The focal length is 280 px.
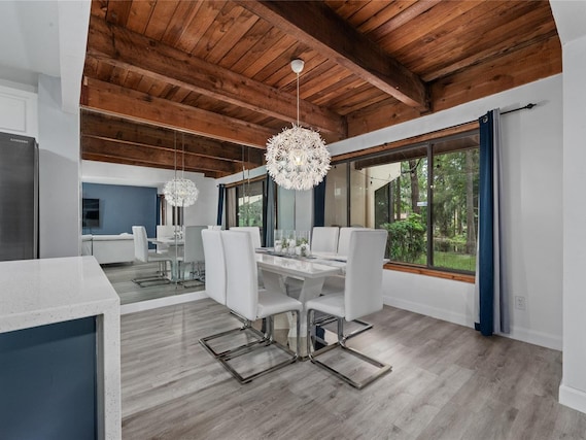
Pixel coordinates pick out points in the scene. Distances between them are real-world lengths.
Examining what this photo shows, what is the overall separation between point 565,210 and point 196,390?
2.67m

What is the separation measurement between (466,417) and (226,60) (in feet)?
11.0

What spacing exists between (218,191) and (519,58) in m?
3.93

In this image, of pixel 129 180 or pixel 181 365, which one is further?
pixel 129 180

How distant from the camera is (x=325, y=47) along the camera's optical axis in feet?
6.76

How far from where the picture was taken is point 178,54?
2.57m

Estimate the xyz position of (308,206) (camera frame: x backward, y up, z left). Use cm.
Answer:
(-479, 23, -27)

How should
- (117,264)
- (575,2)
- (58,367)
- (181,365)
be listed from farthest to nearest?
(117,264) > (181,365) > (575,2) > (58,367)

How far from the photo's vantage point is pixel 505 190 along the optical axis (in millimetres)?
2788

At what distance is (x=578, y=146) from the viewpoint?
172cm

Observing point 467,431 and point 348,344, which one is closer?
point 467,431

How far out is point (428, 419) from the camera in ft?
5.40

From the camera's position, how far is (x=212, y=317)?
3.31 meters

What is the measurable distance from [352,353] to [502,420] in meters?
1.06

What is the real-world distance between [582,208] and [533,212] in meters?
1.05

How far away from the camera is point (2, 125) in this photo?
2.53 metres

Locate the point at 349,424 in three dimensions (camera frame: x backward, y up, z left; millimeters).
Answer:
(-1618, -1163, -325)

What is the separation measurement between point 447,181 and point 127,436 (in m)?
3.64

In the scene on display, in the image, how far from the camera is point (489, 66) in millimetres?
2868

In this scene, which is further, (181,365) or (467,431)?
(181,365)

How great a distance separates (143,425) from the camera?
1.63m

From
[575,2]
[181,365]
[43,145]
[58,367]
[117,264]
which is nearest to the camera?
[58,367]

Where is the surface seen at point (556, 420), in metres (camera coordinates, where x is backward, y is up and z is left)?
(-1.63, -1.16, -1.53)
